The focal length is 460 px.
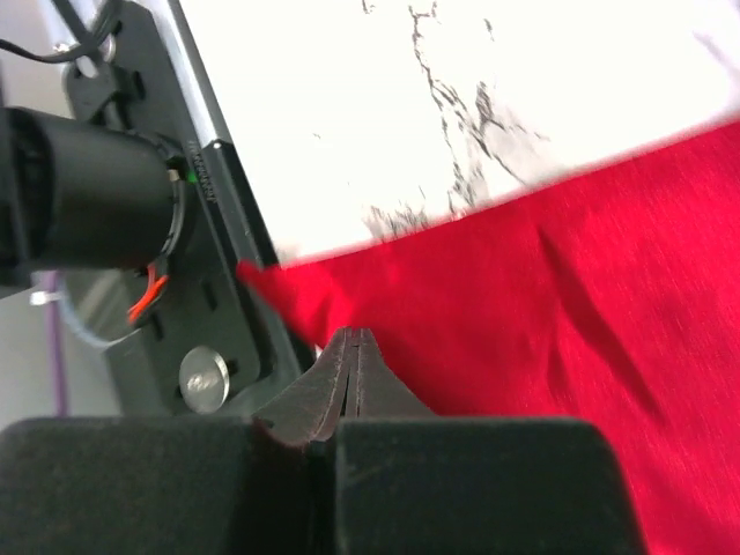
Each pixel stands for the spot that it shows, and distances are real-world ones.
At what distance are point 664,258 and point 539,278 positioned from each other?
34 millimetres

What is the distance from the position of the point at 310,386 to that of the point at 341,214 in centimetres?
9.7

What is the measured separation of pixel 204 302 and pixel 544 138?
15.7 cm

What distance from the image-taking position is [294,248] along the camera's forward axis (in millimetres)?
191

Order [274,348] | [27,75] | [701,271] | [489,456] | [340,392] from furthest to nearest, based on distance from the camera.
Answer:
[27,75], [274,348], [701,271], [340,392], [489,456]

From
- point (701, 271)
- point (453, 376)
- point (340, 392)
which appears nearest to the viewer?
point (340, 392)

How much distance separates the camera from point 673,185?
126mm

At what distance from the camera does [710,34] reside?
12.2 centimetres

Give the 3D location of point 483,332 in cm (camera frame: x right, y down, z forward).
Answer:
(3.7, 1.8, 15.2)

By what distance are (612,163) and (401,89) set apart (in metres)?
0.077

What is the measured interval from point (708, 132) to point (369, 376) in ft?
0.372

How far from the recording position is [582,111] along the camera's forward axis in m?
0.137

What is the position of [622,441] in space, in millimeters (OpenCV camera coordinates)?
(74, 48, 133)

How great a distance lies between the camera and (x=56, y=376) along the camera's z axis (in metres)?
0.272

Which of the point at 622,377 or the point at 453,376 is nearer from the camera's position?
the point at 622,377

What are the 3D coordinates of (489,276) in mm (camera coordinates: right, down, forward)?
(39, -1, 150)

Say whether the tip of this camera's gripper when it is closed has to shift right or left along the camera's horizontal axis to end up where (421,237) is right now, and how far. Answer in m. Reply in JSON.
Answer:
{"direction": "right", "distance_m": 0.023}

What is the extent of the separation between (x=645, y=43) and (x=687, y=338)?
85 millimetres

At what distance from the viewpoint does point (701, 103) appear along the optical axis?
0.123 m

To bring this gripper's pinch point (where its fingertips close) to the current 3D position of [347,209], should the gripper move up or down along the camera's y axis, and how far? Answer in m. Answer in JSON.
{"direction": "up", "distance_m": 0.047}

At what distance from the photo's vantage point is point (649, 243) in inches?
5.10

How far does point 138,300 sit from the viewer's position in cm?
23.0

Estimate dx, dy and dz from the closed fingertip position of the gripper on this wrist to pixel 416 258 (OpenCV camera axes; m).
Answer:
(0.022, -0.027, 0.014)

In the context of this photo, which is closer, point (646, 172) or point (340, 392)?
point (340, 392)

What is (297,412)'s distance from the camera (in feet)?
0.267

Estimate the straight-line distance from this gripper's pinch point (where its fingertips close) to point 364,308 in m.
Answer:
0.023
